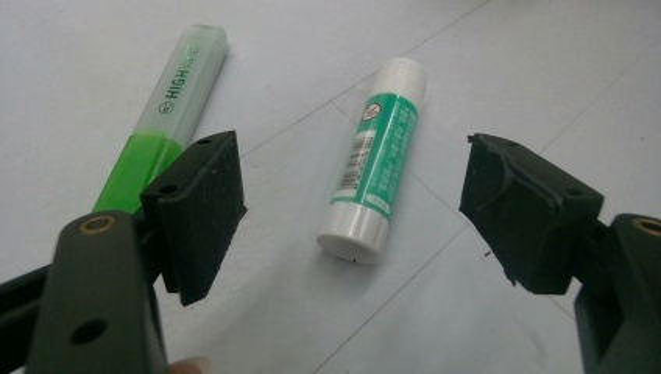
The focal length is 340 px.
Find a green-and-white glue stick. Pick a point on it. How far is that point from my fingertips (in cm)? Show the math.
Where the fingertips would meet: at (345, 172), depth: about 10.8 cm
Green-and-white glue stick: at (374, 167), depth: about 13.1 cm
Forward = object depth - fingertip depth = 13.1 - 10.8 = 2.3 cm
Right of the fingertips: about 1.2 cm
Down from the fingertips: about -0.3 cm
Distance = sqrt(forward^2 + right^2 + down^2) = sqrt(2.3^2 + 1.2^2 + (-0.3)^2) = 2.6 cm
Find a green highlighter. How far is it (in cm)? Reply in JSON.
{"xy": [167, 109], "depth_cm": 15.7}
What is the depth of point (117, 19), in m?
0.210
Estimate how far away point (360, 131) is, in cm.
14.3
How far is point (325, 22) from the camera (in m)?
0.210
